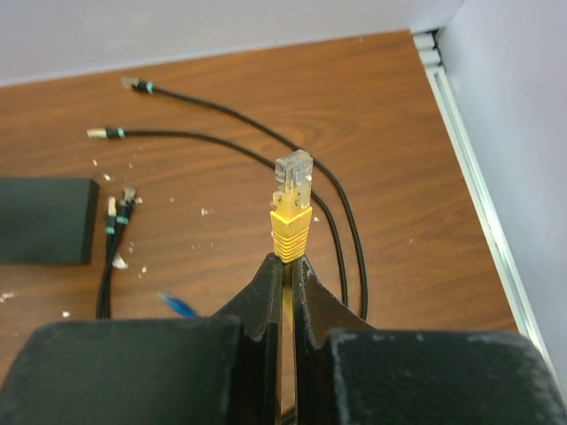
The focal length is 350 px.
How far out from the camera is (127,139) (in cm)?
44.7

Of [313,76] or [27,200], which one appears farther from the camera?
[313,76]

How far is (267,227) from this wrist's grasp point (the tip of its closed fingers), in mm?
287

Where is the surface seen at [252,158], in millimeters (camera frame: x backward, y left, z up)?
(-455, 50, 77)

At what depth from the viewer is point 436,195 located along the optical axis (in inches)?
18.36

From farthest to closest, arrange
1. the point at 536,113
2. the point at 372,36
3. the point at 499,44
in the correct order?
the point at 372,36 → the point at 499,44 → the point at 536,113

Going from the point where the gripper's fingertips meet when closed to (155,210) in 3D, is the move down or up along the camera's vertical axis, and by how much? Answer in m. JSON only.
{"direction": "up", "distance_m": 0.027}

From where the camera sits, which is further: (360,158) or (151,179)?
(360,158)

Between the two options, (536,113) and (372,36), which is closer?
(536,113)

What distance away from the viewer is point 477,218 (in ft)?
1.522

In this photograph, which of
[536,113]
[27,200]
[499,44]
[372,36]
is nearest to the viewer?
[27,200]

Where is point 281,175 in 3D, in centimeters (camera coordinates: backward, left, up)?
(-11.2, 0.3, 1.3)

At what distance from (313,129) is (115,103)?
0.870 feet

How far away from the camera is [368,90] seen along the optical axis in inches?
19.55

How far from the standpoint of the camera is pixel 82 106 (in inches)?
17.82

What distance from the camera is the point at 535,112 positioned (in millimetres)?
427

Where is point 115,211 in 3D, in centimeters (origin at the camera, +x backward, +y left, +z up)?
(-41.3, 20.9, 0.8)

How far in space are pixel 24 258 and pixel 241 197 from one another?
249mm

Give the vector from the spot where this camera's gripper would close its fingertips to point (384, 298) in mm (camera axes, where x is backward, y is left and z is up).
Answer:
(-276, -116, -81)

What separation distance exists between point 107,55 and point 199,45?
12.0 cm

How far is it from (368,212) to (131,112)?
1.104 feet

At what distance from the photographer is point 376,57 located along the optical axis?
0.512 metres

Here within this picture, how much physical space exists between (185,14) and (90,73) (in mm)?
158

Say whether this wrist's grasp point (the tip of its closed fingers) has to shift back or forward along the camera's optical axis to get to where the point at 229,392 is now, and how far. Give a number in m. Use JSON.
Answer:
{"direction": "back", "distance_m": 0.113}

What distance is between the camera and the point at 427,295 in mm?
431

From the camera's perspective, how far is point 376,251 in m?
0.439

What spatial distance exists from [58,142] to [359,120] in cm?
39.6
